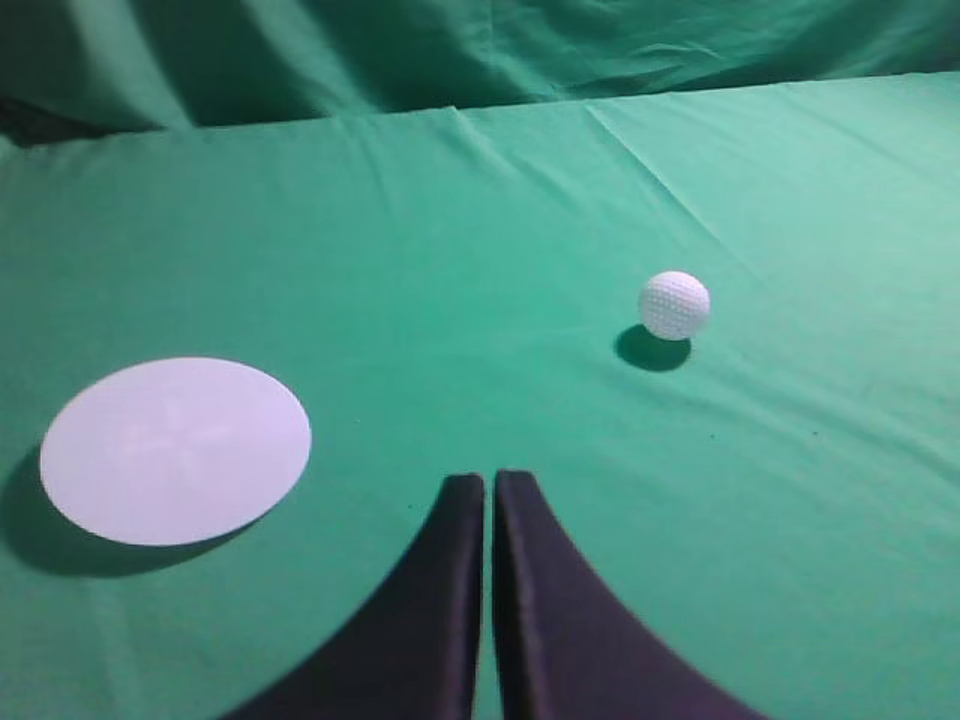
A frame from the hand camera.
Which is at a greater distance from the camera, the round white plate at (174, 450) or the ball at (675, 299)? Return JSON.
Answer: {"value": "ball"}
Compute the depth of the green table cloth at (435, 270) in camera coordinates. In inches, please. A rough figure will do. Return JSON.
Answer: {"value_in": 18}
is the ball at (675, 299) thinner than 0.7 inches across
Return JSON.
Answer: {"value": false}
